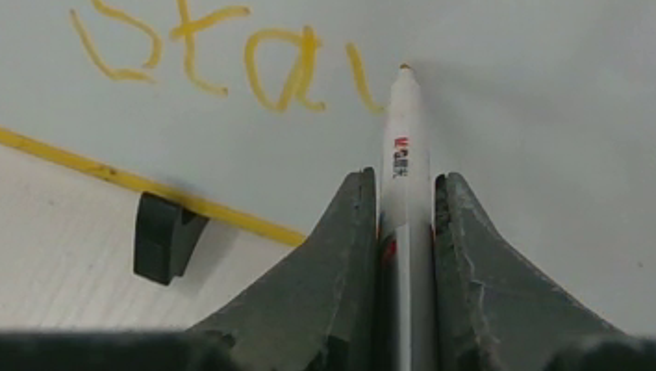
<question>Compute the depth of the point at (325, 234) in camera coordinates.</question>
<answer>Relative to the camera, the point at (325, 234) sits at a depth of 112 millimeters.</answer>
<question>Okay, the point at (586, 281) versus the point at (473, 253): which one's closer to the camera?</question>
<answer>From the camera's viewpoint, the closer of the point at (586, 281) and the point at (473, 253) is the point at (473, 253).</answer>
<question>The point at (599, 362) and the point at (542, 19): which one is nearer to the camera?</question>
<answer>Looking at the point at (599, 362) and the point at (542, 19), the camera sits closer to the point at (599, 362).</answer>
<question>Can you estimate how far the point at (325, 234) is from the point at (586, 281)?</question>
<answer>A straight line from the point at (586, 281) to the point at (325, 234) would be 149 millimeters long.</answer>
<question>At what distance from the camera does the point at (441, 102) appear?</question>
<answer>In camera coordinates, the point at (441, 102) has a depth of 223 millimeters.</answer>
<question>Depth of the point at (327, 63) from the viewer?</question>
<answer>The image puts the point at (327, 63) at a depth of 230 millimeters.</answer>
